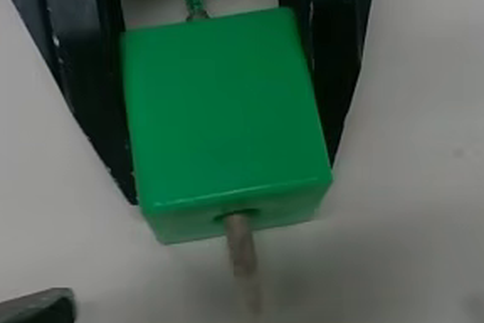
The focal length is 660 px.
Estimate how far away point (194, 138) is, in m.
0.096
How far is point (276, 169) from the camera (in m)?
0.095
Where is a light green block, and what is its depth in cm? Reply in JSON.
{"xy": [220, 101], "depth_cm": 9.7}
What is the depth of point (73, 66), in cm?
10.0
